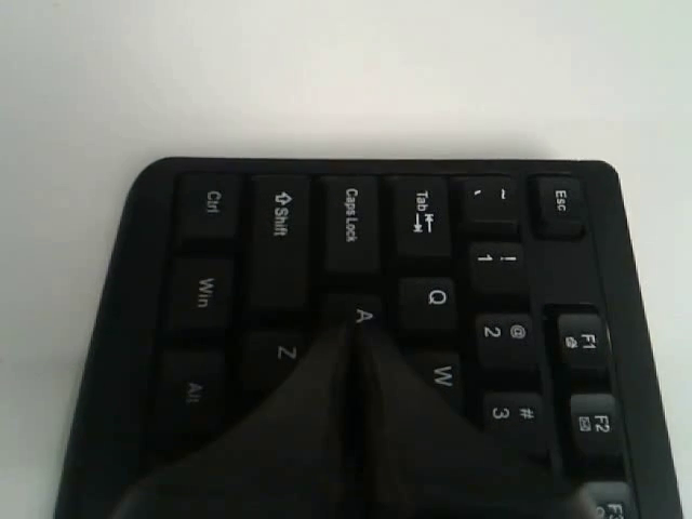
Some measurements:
Determine the lateral and vertical displacement of the end effector required to align it with the keyboard located at (493, 265) in the gripper's frame. Give it in cm. Roughly is fine. Don't use digits. four centimetres to the right, then two centimetres up
The keyboard located at (493, 265): still ahead of the fingertips after they advance 4 centimetres in the direction they face? True or false? false
